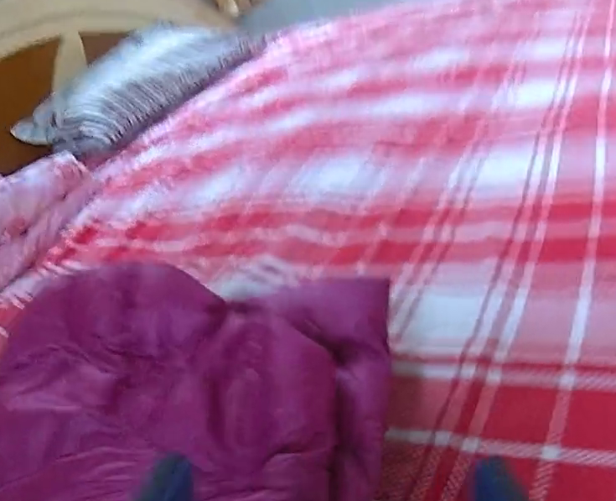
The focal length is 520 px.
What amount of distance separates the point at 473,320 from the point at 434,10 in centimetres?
97.1

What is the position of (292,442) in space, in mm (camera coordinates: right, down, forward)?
(-6, 68, 174)

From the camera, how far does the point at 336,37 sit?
1.111m

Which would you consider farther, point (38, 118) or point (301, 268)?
point (38, 118)

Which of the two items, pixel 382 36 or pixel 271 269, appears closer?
pixel 271 269

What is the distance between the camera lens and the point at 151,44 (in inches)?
50.22

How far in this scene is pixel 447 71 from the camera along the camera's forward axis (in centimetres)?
64.7

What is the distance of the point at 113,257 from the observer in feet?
1.864

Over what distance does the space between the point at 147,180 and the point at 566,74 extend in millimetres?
593

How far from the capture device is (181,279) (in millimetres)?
261

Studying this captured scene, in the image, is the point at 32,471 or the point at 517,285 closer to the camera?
the point at 32,471

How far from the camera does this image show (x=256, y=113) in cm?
80.1

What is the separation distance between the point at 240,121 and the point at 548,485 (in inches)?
28.24

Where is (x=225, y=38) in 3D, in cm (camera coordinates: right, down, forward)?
(-23.0, -60.3, 134.8)

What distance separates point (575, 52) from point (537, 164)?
30.1cm

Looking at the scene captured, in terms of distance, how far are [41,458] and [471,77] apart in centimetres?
60.3

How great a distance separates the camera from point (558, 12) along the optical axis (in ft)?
2.445

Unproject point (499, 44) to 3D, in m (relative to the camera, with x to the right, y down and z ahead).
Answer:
(0.276, -0.314, 0.680)

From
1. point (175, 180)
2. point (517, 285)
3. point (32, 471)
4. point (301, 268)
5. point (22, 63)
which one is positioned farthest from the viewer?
point (22, 63)

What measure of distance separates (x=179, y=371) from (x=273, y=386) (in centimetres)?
5.3

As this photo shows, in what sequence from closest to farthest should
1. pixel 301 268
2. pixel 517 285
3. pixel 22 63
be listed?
pixel 517 285 → pixel 301 268 → pixel 22 63

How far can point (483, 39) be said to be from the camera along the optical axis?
72.6 cm

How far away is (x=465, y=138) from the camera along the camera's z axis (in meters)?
0.467
